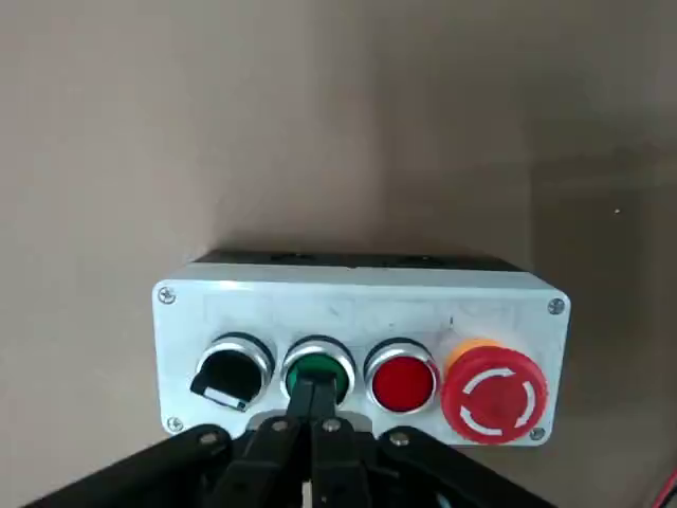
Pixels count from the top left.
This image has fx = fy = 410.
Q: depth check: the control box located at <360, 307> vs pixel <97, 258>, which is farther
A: pixel <97, 258>
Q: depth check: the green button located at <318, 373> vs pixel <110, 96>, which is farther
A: pixel <110, 96>
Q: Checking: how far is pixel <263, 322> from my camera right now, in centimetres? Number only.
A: 17
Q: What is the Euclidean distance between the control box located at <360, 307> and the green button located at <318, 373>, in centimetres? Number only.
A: 3
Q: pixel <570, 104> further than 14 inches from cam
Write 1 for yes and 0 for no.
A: 0
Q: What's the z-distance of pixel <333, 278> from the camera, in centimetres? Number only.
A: 17
